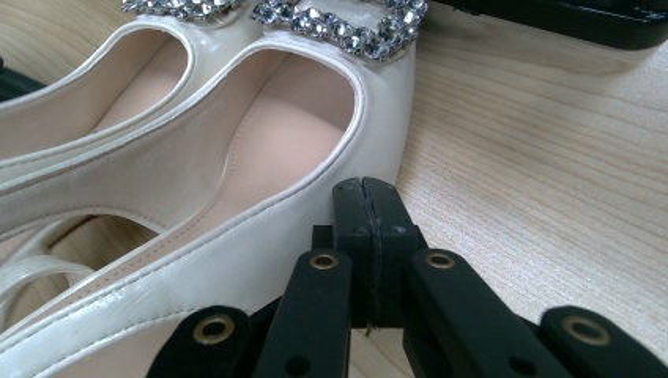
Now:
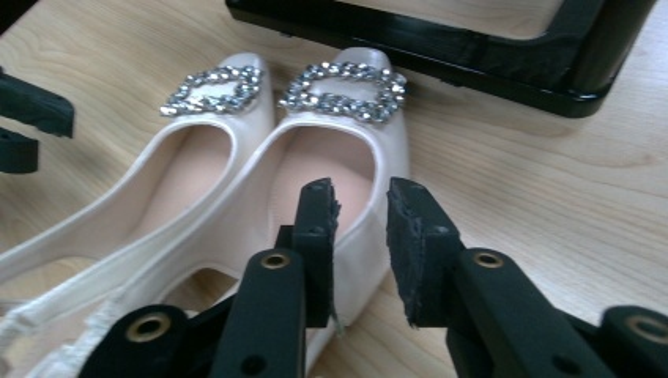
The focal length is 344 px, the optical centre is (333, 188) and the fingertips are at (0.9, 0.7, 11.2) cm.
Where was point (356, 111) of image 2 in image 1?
[346, 37]
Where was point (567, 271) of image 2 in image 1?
[621, 251]
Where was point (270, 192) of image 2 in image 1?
[234, 135]
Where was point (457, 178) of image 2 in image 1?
[474, 130]
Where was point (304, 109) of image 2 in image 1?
[280, 26]
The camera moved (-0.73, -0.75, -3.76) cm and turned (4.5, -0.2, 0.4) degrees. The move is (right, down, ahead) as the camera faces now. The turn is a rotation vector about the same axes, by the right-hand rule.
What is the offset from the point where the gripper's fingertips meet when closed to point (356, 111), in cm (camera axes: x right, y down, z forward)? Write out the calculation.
Match in image 1: (346, 37)
Lens distortion: small
With the camera's turn undone = (346, 37) rotated by (-4.5, 0.2, -0.4) degrees = (346, 68)
Disparity in y = 68 - 111 = -43 px
Pixels from centre = 68 - 188 = -120 px
Depth = (focal length * move down - pixels from centre * move ahead) / disparity = (344 * (-0.75) - (-120) * (-3.76)) / (-43) = (-258 - 451.2) / (-43) = -709.2 / (-43) = 16.5 cm
Right of the camera = (x - centre x) * depth / focal length = (356 - 333) * 16.5 / 344 = 1.1 cm
Down from the camera = (y - centre y) * depth / focal length = (111 - 188) * 16.5 / 344 = -3.7 cm
From the fingertips = (right, down, depth) - fingertips = (1.1, -3.7, 16.5) - (0.9, 0.7, 11.2) = (0.2, -4.4, 5.3) cm
If I closed now, would that point be between the fingertips? no
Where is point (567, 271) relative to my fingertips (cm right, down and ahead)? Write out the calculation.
Match in image 1: (621, 251)
Lens distortion: small
With the camera's turn undone = (621, 251) rotated by (-4.5, 0.2, -0.4) degrees = (629, 278)
Disparity in x = 629 - 567 = 62 px
Pixels from centre = 629 - 333 = 296 px
Depth = (focal length * move right - pixels from centre * move ahead) / disparity = (344 * (-0.73) - 296 * (-3.76)) / 62 = (-251.12 - (-1112.96)) / 62 = 861.84 / 62 = 13.9 cm
Right of the camera ~ 9.6 cm
Down from the camera ~ 3.4 cm
From the fingertips = (right, down, depth) - fingertips = (9.6, 3.4, 13.9) - (0.9, 0.7, 11.2) = (8.7, 2.7, 2.7) cm
If I closed now, would that point be between the fingertips? no
